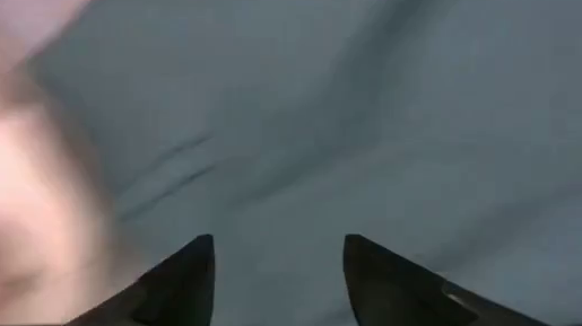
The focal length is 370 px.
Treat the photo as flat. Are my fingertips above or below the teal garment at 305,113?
In the photo, the fingertips are below the teal garment at 305,113.
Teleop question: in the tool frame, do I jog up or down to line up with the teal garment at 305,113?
It's up.
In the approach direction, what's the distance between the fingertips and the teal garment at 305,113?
It's 9.8 cm.
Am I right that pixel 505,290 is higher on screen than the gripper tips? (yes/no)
No.
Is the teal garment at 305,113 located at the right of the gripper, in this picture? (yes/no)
Yes.
